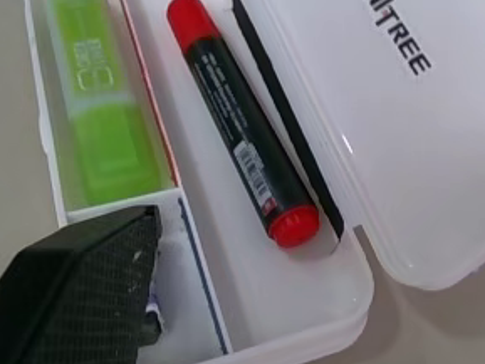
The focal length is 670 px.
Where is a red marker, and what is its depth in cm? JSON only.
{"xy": [277, 192], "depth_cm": 22.8}
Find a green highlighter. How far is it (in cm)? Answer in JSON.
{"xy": [116, 150], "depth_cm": 23.4}
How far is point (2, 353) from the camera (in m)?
0.062
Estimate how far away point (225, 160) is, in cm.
25.3
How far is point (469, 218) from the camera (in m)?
0.200
